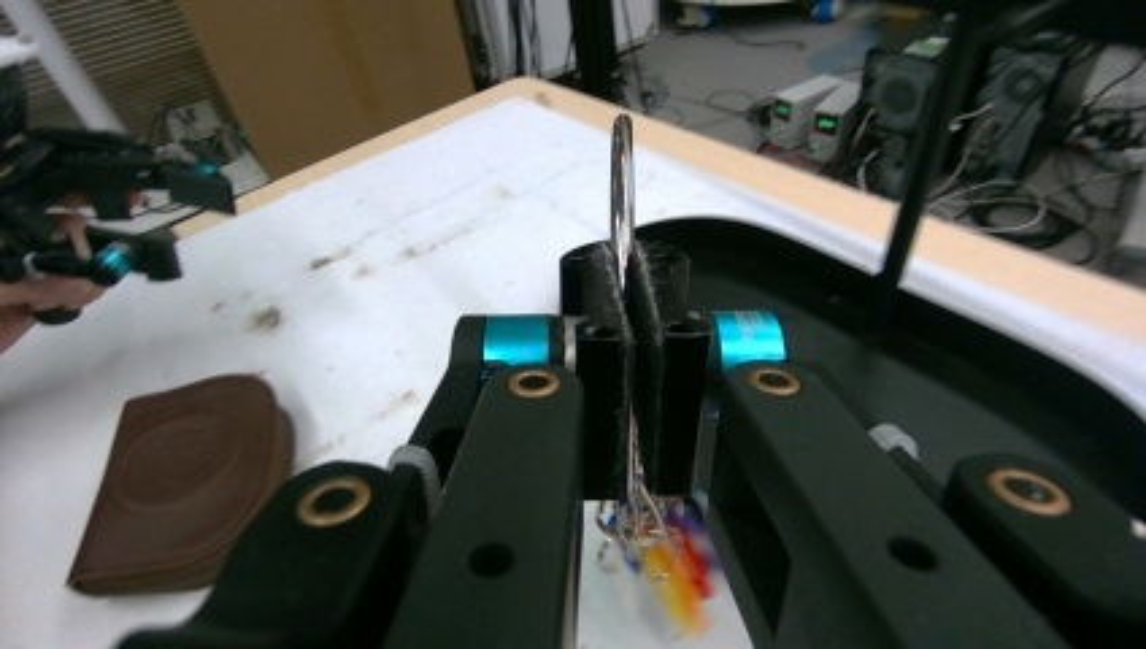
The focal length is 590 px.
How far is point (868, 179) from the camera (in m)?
1.52
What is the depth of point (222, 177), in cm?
33.7
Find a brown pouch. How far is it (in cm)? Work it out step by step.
Pixel: (201, 458)
Opposite edges: (157, 590), (227, 377)
Size in the image = √((227 − 157)² + (590 − 377)²) = 224 px
Real size ≈ 10.9 cm
Depth = focal length × real size / size in the image = 590 × 10.9 / 224 = 28.7 cm
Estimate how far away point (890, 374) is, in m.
0.31
